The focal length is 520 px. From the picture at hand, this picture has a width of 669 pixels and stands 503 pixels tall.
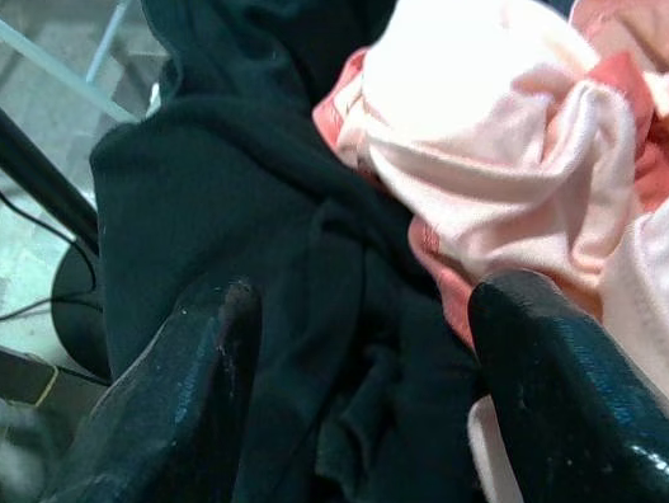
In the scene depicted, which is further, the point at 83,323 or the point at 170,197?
the point at 83,323

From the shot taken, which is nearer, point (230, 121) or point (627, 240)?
point (627, 240)

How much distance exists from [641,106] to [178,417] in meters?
0.14

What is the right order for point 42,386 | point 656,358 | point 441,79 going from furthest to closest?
point 42,386, point 441,79, point 656,358

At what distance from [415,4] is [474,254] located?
0.09 metres

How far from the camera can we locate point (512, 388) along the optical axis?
84mm

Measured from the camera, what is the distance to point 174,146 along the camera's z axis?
17.0cm

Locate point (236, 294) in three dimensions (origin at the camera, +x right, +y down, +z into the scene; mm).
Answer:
(-17, 7, 86)

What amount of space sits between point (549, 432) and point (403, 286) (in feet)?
0.29

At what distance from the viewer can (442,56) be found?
5.74 inches

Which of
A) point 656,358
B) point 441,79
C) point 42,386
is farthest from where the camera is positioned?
point 42,386

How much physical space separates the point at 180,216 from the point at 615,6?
6.03 inches

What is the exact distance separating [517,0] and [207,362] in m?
0.14

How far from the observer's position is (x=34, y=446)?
2.358ft

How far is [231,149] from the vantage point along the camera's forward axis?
0.17 meters

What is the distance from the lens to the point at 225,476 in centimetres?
7.1

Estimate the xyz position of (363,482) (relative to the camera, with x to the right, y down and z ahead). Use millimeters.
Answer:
(7, 57, 126)

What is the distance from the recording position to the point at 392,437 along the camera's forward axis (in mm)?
130

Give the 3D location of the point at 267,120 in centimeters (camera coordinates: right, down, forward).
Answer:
(-2.2, -4.3, 17.0)

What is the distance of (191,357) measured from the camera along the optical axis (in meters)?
0.07

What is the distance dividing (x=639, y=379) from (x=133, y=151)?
0.524ft

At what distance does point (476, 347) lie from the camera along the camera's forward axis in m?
0.11
